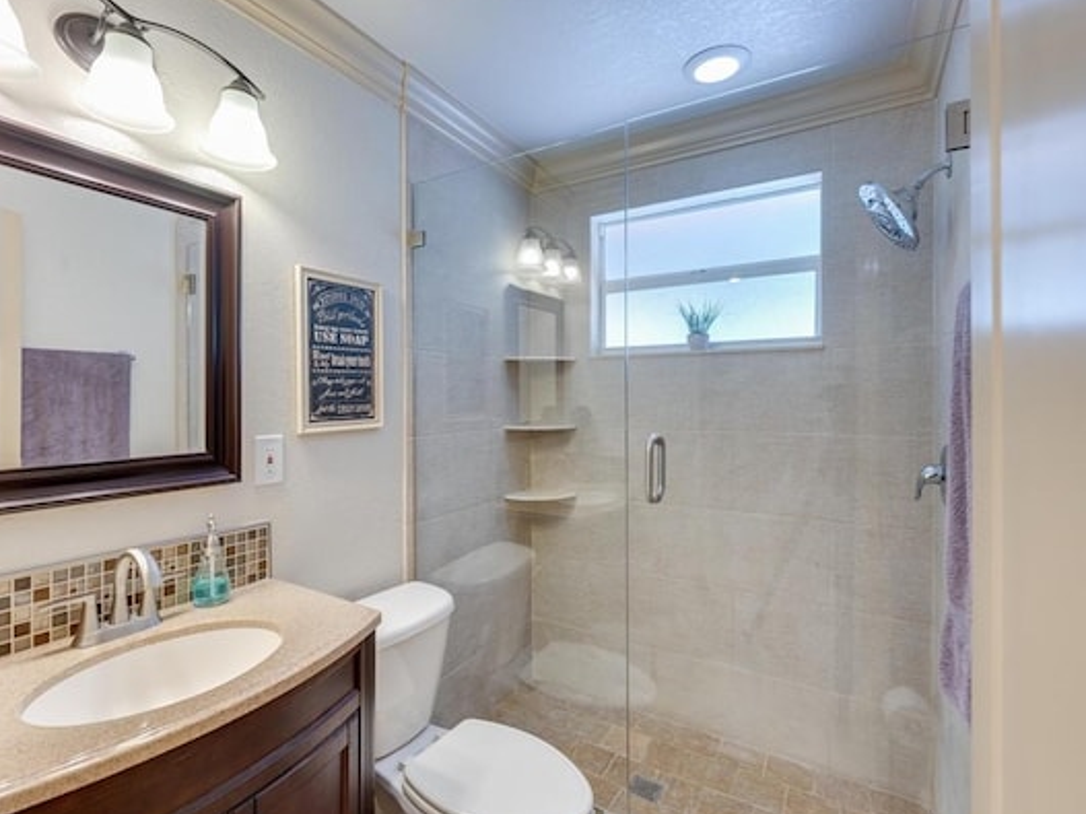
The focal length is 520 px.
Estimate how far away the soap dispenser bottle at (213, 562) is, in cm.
124.6
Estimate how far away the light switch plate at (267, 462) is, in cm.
142.7
